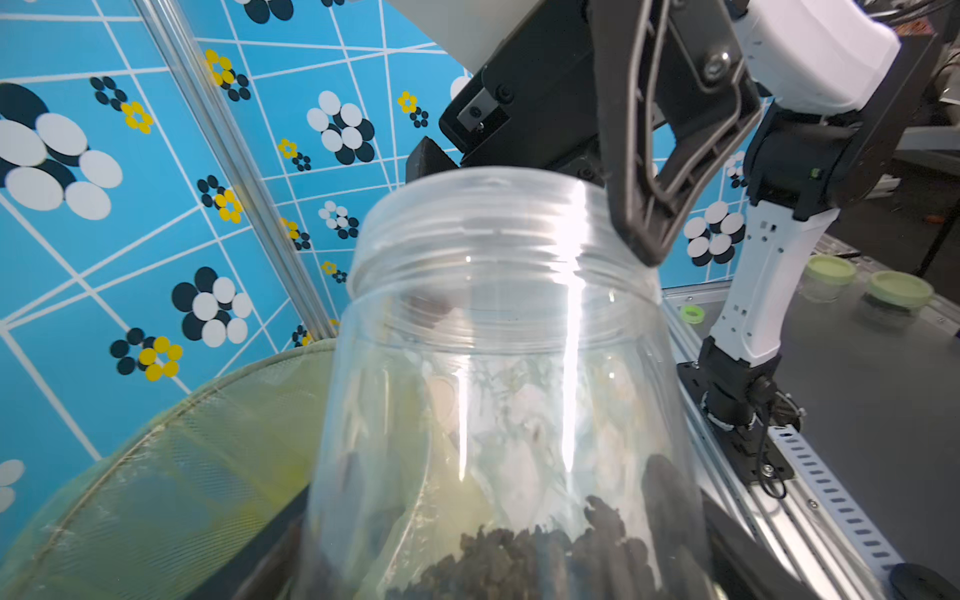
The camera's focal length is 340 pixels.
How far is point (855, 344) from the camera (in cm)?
57.6
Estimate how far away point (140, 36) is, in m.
0.462
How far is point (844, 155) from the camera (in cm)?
27.0
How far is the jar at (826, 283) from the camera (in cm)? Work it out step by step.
Real size ≈ 9.1 cm
Edges: (822, 302), (833, 256)
Size in the image = √((833 − 822)² + (302 − 256)²) = 47 px
Distance from the camera = focal length × real size ÷ size in the image = 340 × 9.1 ÷ 47 = 65.8 cm
